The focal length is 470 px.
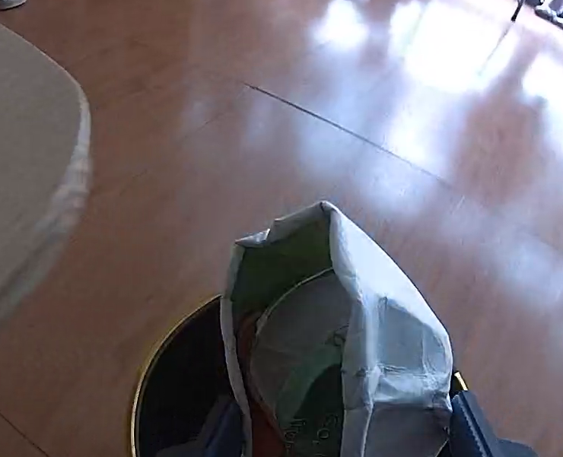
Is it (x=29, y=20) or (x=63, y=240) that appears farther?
(x=29, y=20)

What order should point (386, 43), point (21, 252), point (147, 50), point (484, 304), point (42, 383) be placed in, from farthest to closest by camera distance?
point (386, 43), point (147, 50), point (484, 304), point (42, 383), point (21, 252)

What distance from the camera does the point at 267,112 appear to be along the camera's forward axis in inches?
37.82

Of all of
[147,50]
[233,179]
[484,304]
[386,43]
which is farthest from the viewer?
[386,43]

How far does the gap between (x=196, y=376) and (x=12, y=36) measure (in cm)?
25.9

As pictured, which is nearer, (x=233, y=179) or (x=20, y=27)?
(x=233, y=179)

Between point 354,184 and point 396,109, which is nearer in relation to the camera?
point 354,184

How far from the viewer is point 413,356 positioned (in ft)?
0.323

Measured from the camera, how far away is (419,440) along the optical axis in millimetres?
96

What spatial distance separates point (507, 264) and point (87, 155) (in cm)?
81.7

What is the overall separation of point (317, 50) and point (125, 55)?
505 mm

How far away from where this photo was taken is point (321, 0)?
1.509 m

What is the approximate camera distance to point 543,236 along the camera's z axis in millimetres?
883

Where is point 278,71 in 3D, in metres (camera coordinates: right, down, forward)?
(-0.015, -0.379, 1.088)

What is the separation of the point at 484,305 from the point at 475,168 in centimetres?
39.2

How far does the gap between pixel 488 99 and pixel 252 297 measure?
4.471ft

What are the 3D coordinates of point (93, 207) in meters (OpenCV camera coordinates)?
(-0.302, -0.039, 0.709)

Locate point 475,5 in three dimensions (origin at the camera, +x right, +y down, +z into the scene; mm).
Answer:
(927, -1156, 2022)

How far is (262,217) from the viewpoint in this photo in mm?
758

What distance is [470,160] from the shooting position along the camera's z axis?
1.003 metres

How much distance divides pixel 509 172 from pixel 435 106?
0.266 m

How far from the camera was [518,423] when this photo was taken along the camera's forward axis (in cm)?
57.7

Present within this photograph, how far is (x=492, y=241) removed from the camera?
831mm
